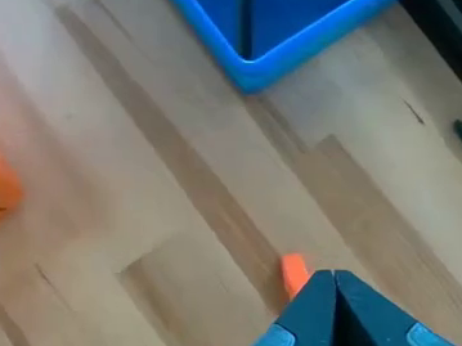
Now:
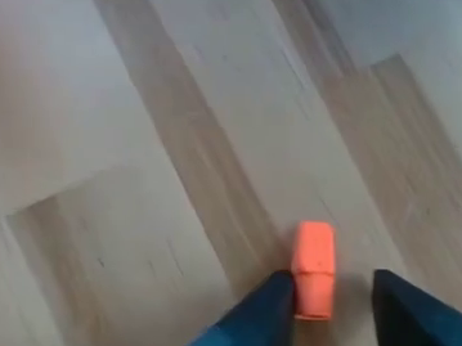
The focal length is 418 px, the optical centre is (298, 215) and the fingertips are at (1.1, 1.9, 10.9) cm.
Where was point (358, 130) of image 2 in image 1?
[316, 185]
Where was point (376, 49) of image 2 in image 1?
[317, 133]
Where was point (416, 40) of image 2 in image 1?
[340, 123]
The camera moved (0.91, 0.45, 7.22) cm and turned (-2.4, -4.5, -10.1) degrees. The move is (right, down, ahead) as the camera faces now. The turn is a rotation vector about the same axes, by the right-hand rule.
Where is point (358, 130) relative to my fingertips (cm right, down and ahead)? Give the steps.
Match in image 1: (316, 185)
Lens distortion: small
Without the rotation = (316, 185) rotated by (2.4, 4.5, 10.1) degrees = (356, 174)
Parallax in y = 174 − 130 = 44 px
Pixels from centre = 174 − 215 = -41 px
Depth = (focal length × move down − pixels from centre × move ahead) ÷ parallax = (418 × 0.45 − (-41) × 7.22) ÷ 44 = (188.1 − (-296.02)) ÷ 44 = 484.12 ÷ 44 = 11.0 cm
Right of the camera = (x − centre x) × depth ÷ focal length = (358 − 298) × 11.0 ÷ 418 = 1.6 cm
Down from the camera = (y − centre y) × depth ÷ focal length = (130 − 215) × 11.0 ÷ 418 = -2.2 cm
Offset = (right, down, depth) − fingertips = (1.6, -2.2, 11.0) − (1.1, 1.9, 10.9) = (0.5, -4.1, 0.1) cm
Between the fingers? no
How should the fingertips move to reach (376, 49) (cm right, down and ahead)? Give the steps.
Match in image 1: (317, 133)
Lens distortion: small
Without the rotation = (317, 133) rotated by (2.4, 4.5, 10.1) degrees = (366, 122)
Parallax in y = 122 − 49 = 73 px
Pixels from centre = 122 − 215 = -93 px
Depth = (focal length × move down − pixels from centre × move ahead) ÷ parallax = (418 × 0.45 − (-93) × 7.22) ÷ 73 = (188.1 − (-671.46)) ÷ 73 = 859.56 ÷ 73 = 11.8 cm
Right of the camera = (x − centre x) × depth ÷ focal length = (376 − 298) × 11.8 ÷ 418 = 2.2 cm
Down from the camera = (y − centre y) × depth ÷ focal length = (49 − 215) × 11.8 ÷ 418 = -4.7 cm
Offset = (right, down, depth) − fingertips = (2.2, -4.7, 11.8) − (1.1, 1.9, 10.9) = (1.1, -6.6, 0.9) cm
Between the fingers? no
